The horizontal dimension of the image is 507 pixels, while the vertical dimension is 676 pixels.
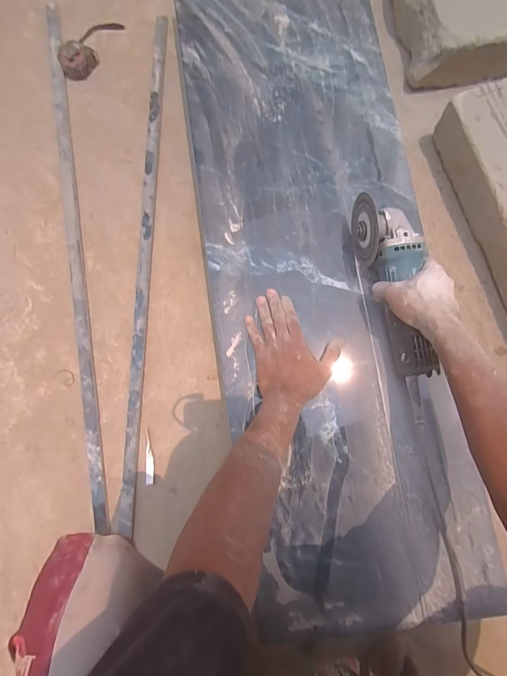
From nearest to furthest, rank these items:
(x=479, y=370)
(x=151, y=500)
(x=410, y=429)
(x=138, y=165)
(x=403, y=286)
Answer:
(x=479, y=370) < (x=403, y=286) < (x=410, y=429) < (x=151, y=500) < (x=138, y=165)

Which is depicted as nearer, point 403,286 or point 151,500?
point 403,286

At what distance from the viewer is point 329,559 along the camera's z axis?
52.8 cm

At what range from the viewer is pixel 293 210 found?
606 mm

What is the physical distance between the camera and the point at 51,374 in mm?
710

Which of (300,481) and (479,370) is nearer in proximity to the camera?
(479,370)

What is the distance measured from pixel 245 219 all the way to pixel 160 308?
24.5 cm

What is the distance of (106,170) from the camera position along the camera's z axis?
30.24 inches

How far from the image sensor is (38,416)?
0.69m

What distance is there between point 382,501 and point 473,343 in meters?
0.27

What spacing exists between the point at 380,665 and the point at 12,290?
0.93 m

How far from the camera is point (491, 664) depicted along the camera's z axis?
0.58m

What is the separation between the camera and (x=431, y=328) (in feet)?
1.46

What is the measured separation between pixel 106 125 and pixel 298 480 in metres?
0.80

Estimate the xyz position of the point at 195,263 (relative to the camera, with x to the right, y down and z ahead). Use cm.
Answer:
(-11.5, -14.7, 72.3)

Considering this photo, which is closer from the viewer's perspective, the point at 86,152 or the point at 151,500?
the point at 151,500

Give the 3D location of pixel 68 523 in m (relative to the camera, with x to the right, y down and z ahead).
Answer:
(-0.335, 0.336, 0.657)

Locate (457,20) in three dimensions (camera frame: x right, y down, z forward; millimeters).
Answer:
(365, -568, 651)

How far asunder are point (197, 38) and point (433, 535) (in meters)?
0.92

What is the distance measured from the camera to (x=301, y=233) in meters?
0.60

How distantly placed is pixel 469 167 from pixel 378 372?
1.344ft

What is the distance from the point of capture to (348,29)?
0.65 metres

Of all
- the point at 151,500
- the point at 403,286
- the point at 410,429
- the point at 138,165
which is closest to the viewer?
the point at 403,286
